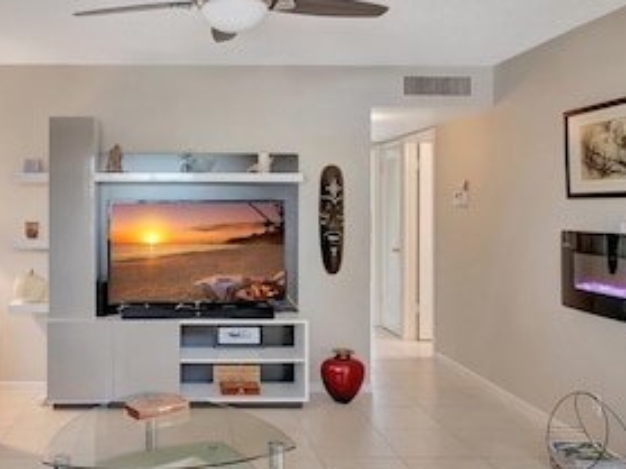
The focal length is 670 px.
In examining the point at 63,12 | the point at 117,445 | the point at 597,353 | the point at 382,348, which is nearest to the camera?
the point at 117,445

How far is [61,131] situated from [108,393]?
1891 millimetres

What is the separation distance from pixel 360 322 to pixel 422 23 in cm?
231

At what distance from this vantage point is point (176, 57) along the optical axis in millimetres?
4801

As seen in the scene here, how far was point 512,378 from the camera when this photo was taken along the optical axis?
5.24m

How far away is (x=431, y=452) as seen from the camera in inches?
165

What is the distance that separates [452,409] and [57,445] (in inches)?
124

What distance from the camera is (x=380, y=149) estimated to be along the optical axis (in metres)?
8.39

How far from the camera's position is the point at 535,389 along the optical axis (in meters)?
4.94

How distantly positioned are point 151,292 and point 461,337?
8.99 ft

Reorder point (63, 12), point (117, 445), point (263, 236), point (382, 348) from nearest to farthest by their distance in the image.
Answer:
point (117, 445) → point (63, 12) → point (263, 236) → point (382, 348)

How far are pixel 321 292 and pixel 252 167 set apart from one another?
112 cm

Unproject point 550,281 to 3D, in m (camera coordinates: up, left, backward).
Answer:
(-0.30, -1.49, -4.72)

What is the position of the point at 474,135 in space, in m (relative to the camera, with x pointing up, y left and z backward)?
(0.81, -1.26, -5.78)

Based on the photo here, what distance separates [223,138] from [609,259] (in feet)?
8.86

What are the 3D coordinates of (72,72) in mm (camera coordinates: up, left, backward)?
(1249, 1854, -4922)

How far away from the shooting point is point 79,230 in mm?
4559

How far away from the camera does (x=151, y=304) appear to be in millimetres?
4900

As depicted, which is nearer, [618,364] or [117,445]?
[117,445]

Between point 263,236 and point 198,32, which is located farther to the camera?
point 263,236

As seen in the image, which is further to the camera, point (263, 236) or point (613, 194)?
point (263, 236)

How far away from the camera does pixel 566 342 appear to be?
4.56m

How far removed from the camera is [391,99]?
5424mm
